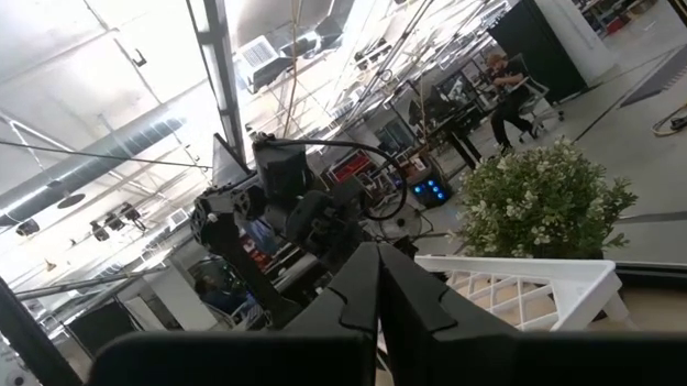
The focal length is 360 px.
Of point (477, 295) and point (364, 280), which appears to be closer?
point (364, 280)

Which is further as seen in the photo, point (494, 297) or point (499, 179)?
point (499, 179)

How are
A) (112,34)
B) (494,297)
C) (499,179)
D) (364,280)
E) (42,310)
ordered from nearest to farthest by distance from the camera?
(364,280) < (494,297) < (499,179) < (112,34) < (42,310)

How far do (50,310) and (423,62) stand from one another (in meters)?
5.013

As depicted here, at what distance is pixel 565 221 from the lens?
355 mm

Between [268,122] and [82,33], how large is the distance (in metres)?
2.035

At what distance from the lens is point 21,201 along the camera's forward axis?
2.988m

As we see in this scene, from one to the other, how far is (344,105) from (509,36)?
2.236 m

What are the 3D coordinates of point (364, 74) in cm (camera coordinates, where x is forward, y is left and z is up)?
(432.6, -25.3, 143.6)

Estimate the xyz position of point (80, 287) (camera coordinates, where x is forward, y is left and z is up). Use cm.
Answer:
(380.9, 284.7, -102.5)

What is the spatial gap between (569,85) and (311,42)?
319.5 centimetres

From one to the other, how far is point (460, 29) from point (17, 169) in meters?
4.654

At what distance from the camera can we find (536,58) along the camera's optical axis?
4.396 m

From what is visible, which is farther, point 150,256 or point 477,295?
point 150,256

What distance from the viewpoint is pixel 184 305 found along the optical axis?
3.971 m

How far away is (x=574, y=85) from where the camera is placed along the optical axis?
14.343ft

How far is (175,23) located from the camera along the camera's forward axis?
2785 mm

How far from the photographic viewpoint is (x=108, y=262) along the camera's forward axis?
12.908ft

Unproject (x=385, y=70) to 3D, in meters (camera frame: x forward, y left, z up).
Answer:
(4.330, -0.506, 1.478)

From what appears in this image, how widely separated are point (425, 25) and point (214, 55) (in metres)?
2.624

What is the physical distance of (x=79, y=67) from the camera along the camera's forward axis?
2600 millimetres

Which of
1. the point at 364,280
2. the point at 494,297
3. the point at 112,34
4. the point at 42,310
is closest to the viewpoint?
the point at 364,280

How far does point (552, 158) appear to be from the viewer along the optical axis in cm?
39.8
